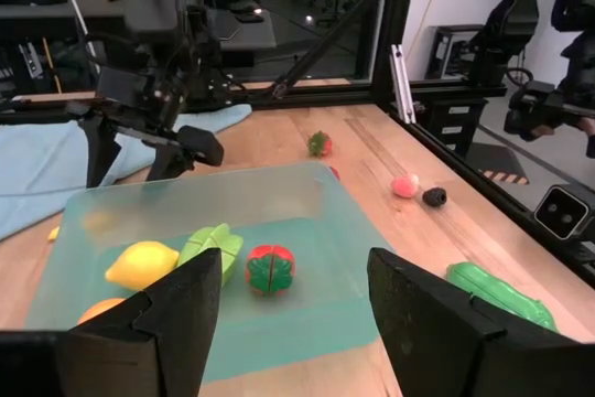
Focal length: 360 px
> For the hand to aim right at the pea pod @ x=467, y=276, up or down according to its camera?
down
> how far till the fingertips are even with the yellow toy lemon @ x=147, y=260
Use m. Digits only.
0.171
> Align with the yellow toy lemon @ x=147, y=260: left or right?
left
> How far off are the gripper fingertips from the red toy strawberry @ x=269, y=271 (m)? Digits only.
0.187
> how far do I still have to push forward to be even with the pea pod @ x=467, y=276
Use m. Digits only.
0.166
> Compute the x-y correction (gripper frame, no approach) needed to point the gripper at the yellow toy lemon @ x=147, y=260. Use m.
left by 0.111, down by 0.095
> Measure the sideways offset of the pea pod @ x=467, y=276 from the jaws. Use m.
right by 0.162
